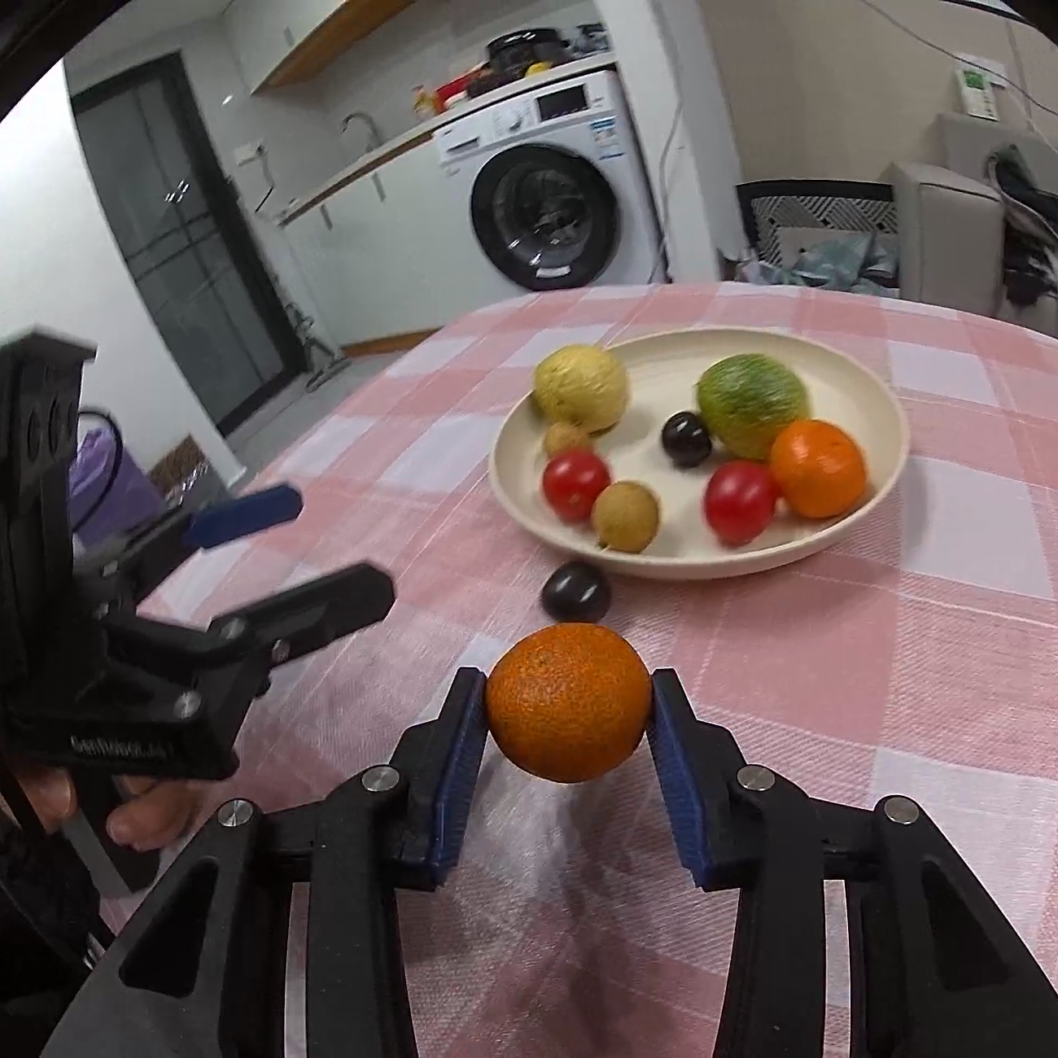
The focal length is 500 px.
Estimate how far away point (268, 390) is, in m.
1.976
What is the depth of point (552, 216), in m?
1.304
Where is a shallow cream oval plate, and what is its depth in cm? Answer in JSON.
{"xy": [666, 365], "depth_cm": 28.6}
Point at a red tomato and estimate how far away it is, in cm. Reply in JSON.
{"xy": [743, 494], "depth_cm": 17.1}
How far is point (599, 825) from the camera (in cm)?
13.1
